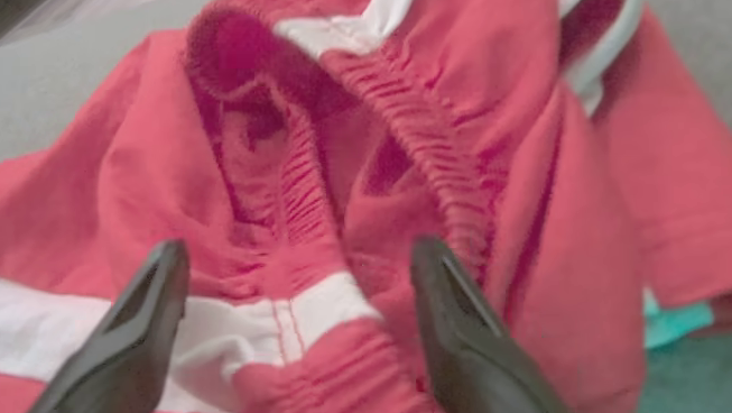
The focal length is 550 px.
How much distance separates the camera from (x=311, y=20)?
151 millimetres

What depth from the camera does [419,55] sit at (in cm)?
14.2

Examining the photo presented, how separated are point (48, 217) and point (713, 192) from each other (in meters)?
0.192

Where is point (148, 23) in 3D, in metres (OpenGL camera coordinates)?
(-0.148, 0.126, -0.362)

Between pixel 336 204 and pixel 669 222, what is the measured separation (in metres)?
0.075

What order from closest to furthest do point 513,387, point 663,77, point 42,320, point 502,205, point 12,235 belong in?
point 513,387 < point 502,205 < point 663,77 < point 42,320 < point 12,235

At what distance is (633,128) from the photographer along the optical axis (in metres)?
0.132

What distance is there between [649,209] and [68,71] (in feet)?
1.135

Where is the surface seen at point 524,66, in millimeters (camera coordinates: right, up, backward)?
(35, 31, -130)

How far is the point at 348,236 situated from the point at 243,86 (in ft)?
0.214

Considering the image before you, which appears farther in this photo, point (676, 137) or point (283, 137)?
point (283, 137)

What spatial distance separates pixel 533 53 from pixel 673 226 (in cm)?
4.7

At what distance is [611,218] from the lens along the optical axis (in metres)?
0.111

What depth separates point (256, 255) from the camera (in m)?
0.135

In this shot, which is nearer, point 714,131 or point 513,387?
point 513,387

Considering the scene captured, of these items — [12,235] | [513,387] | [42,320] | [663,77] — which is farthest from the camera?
[12,235]

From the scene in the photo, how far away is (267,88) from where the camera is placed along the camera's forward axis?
0.168 metres

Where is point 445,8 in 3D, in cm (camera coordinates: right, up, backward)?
(2.0, 5.0, -14.4)

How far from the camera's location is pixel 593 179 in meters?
0.114

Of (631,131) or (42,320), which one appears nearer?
(631,131)

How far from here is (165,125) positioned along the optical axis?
157 millimetres

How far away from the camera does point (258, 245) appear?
0.140 meters

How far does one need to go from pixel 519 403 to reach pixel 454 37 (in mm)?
93
